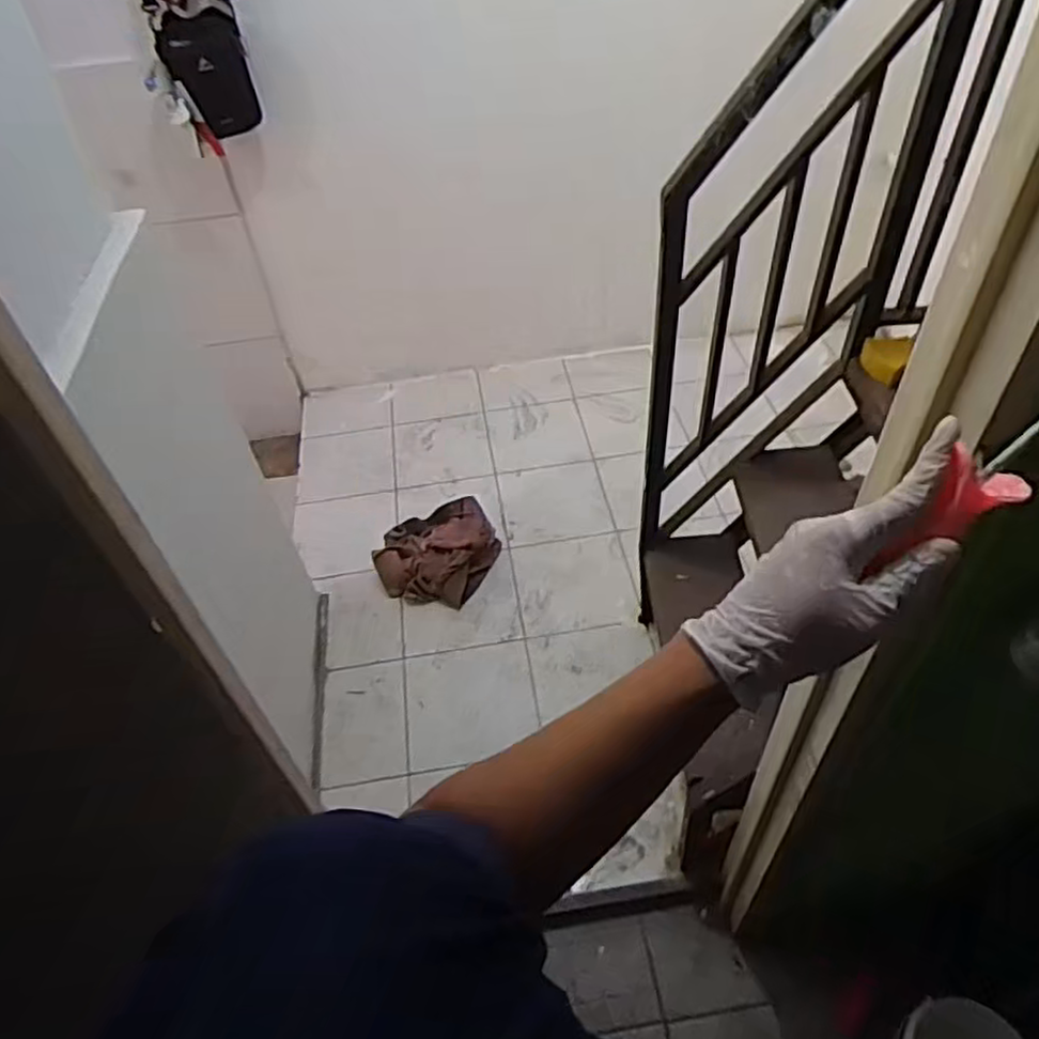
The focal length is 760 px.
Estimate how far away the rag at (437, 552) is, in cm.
185.7
